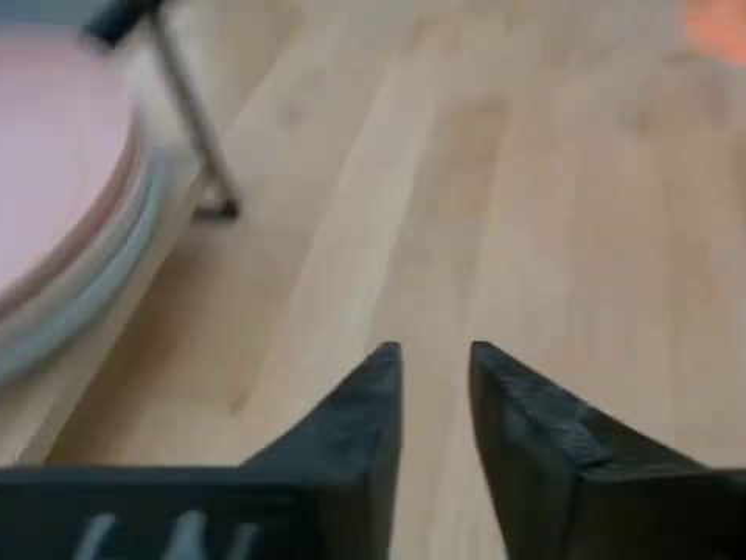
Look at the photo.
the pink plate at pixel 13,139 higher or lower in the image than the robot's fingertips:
higher
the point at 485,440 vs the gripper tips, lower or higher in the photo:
lower
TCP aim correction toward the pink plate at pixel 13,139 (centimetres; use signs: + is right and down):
[-18, -4]
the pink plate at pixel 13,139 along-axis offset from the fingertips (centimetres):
13
